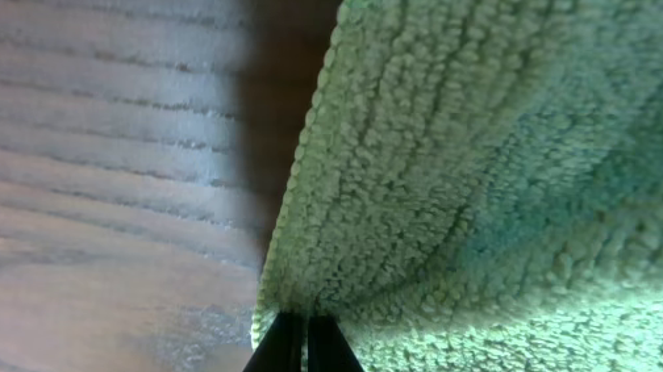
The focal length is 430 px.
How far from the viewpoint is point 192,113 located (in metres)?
0.069

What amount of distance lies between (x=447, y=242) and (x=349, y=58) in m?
0.037

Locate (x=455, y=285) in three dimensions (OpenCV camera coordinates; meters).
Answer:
(0.023, 0.019, 0.081)

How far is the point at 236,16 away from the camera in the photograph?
60mm

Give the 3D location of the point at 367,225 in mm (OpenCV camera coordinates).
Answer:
(6, 7, 76)

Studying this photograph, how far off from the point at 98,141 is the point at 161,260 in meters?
0.029

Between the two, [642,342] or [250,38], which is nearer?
[250,38]

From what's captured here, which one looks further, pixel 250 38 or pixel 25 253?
pixel 25 253

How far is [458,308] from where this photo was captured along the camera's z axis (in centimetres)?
8.1

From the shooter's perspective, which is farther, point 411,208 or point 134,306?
point 134,306

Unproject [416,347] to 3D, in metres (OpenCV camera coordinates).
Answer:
(0.017, 0.033, 0.089)

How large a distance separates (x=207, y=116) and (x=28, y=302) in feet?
0.260

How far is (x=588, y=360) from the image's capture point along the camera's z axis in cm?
8.8

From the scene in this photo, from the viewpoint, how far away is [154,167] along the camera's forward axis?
0.076 metres

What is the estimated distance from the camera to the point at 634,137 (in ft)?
0.210

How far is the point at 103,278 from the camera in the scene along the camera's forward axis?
0.095 metres

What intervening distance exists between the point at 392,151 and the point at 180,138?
0.118 ft

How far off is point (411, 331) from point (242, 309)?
3.7 cm

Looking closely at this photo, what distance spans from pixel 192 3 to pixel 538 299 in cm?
7.5

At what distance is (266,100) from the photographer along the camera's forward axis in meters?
0.066

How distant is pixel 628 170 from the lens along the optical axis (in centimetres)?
6.7
